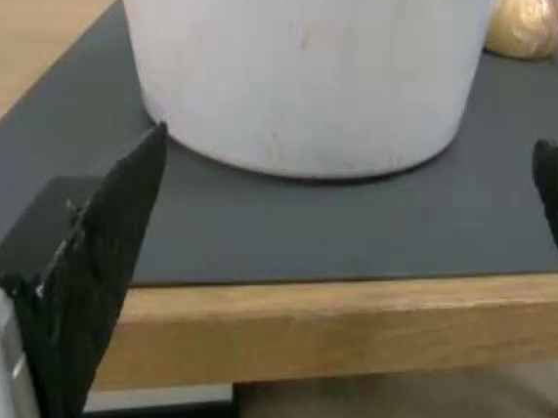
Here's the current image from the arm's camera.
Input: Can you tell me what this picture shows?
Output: A large white container sits on a dark grey surface with a light wooden edge, with black gripper fingers at the sides and a shiny tan object in the upper right corner.
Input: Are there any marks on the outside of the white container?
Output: Yes, it has a few faint brownish smudges on its side.
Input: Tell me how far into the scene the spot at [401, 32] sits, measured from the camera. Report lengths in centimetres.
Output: 19.5 centimeters
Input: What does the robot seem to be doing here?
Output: Reaching toward a white container
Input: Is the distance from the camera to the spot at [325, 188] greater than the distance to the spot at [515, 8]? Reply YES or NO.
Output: NO
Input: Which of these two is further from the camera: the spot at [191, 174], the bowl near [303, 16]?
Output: the spot at [191, 174]
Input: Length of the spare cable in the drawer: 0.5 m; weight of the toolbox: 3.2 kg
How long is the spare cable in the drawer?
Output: 0.5 m
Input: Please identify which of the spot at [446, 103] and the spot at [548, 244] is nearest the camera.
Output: the spot at [548, 244]
